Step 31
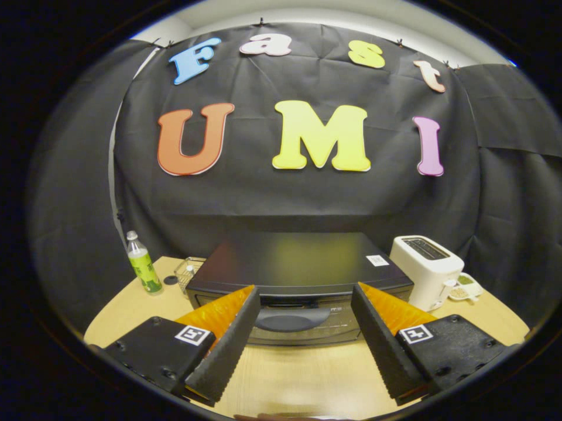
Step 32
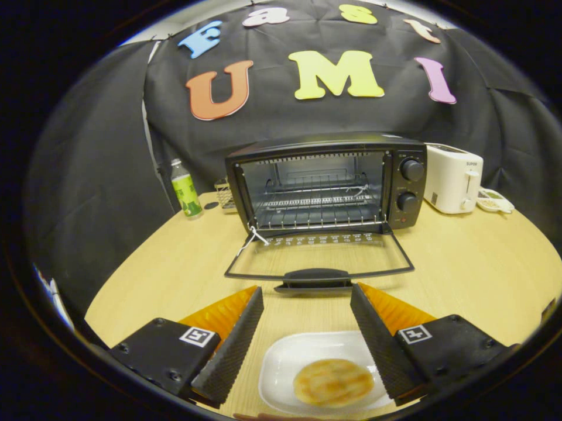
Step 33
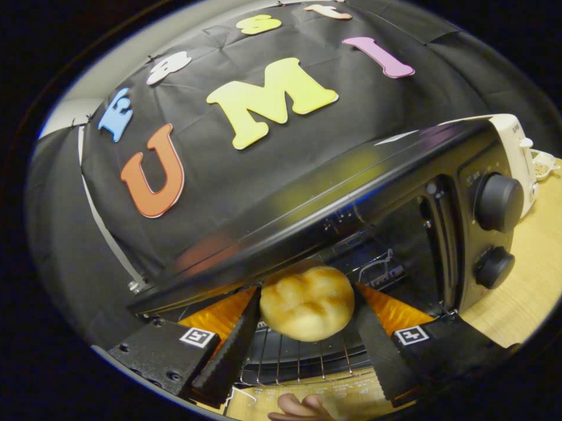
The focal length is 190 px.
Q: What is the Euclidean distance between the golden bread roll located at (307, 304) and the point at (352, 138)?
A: They're about 467 mm apart.
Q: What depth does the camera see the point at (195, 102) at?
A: That's 519 mm.
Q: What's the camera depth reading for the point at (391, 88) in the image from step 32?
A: 489 mm, roughly.
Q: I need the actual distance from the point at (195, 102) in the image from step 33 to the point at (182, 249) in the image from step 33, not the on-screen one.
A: I get 574 mm.
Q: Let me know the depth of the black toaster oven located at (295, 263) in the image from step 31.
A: Around 282 mm.
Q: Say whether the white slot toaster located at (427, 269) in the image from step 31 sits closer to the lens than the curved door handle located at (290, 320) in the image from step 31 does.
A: nope
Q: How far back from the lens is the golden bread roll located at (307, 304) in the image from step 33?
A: About 104 mm.
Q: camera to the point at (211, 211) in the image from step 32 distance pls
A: Roughly 589 mm from the viewpoint.
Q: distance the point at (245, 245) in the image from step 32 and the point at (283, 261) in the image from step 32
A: 70 mm or so.
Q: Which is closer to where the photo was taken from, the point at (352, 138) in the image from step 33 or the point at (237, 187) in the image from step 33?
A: It's the point at (352, 138) in the image from step 33.
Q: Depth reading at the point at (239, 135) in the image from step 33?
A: Maybe 498 mm.
